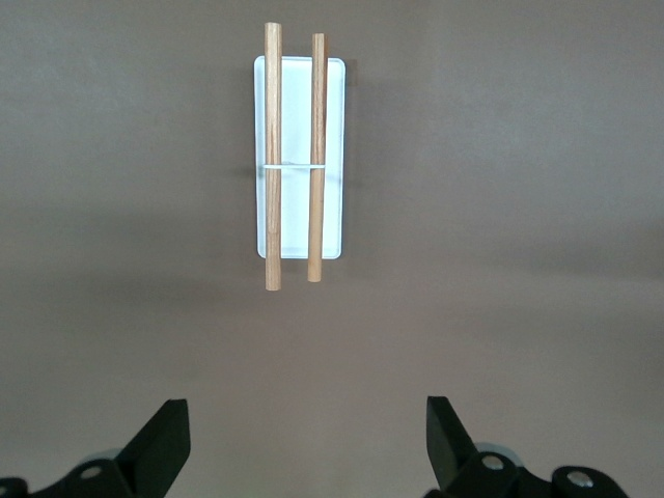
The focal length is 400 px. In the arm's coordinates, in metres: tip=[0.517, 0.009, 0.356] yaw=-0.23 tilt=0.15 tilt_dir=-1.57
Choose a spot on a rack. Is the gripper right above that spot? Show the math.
Rack: at (297, 150)
Going straight down, the gripper lands at: (316, 254)
Offset right in the picture ≈ -0.020 m
Offset up in the picture ≈ 0.106 m
Picture right, in the arm's axes = (cos(yaw), sin(yaw)) = (cos(-0.23), sin(-0.23)) = (0.974, -0.228)
Picture up, in the arm's axes = (-sin(yaw), cos(yaw)) = (0.228, 0.974)
Move = offset right × picture right + offset up × picture up = -0.020 × (0.974, -0.228) + 0.106 × (0.228, 0.974) = (0.005, 0.108) m
New position = tip + move = (0.517, 0.009) + (0.005, 0.108) = (0.522, 0.117) m
Length of the move = √(0.005² + 0.108²) = 0.108 m
Lined up (within 0.02 m)? 0.108 ≥ 0.02, so no
